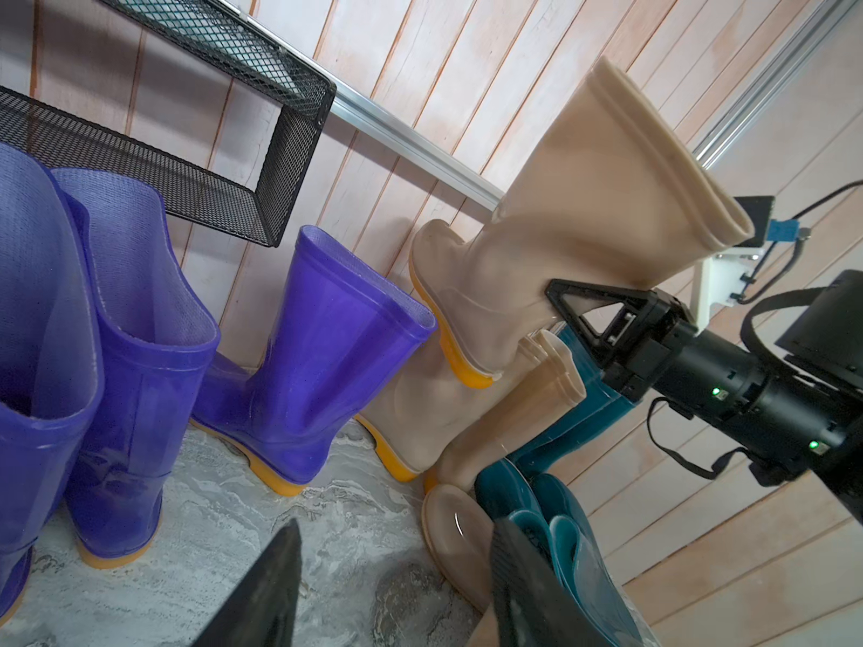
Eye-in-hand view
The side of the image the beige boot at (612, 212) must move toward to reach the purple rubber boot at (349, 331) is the left.
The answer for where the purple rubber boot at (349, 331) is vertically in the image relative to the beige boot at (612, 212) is down.
